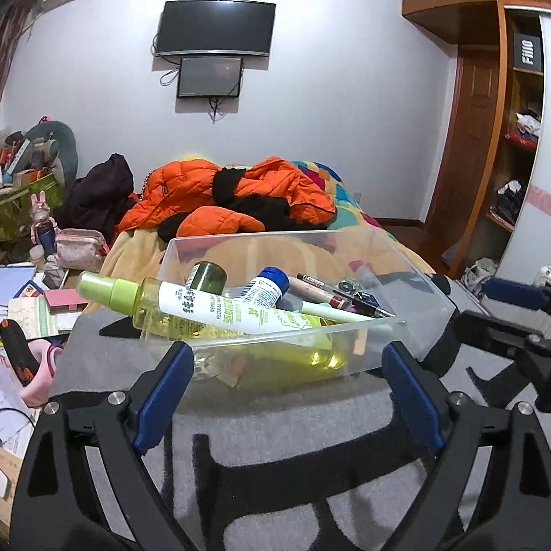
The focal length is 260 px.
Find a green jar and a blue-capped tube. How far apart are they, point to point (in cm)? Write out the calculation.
Green jar: pixel (206, 276), depth ~ 26.4 cm
Blue-capped tube: pixel (267, 290), depth ~ 26.8 cm
Gap in the image plane ~ 6.7 cm
Depth gap = 26.8 - 26.4 = 0.4 cm
Distance = sqrt(gap in the image plane**2 + depth gap**2) = sqrt(6.7**2 + 0.4**2) = 6.7 cm
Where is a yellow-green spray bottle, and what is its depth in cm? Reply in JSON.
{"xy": [221, 314], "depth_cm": 17.0}
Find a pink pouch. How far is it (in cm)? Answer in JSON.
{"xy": [79, 246], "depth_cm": 63.7}
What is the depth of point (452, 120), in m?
1.749
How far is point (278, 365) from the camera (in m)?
0.191
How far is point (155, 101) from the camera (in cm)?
123.9
